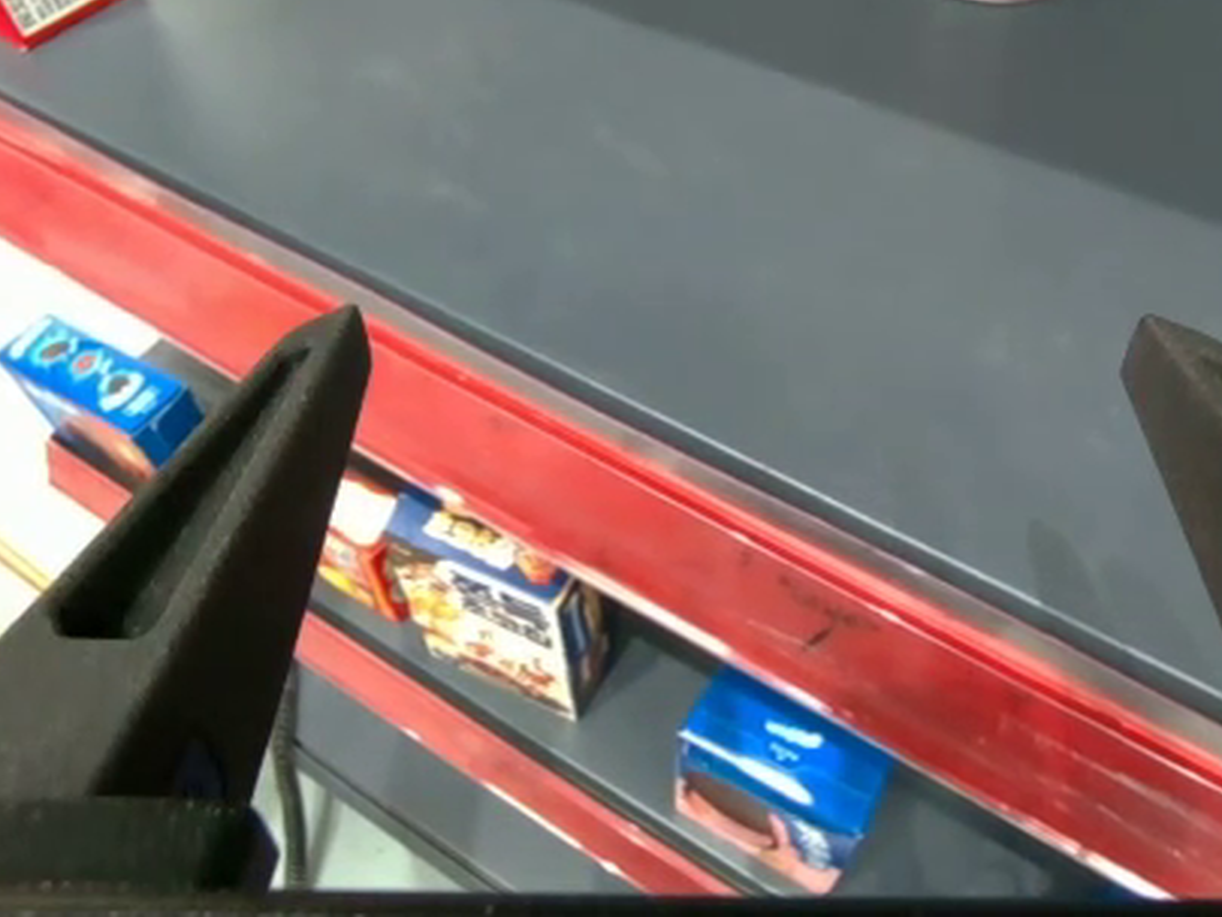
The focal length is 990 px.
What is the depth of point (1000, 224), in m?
0.307
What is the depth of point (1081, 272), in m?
0.297
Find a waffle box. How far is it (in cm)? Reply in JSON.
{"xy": [511, 616], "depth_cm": 55.9}
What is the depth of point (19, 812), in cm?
5.9
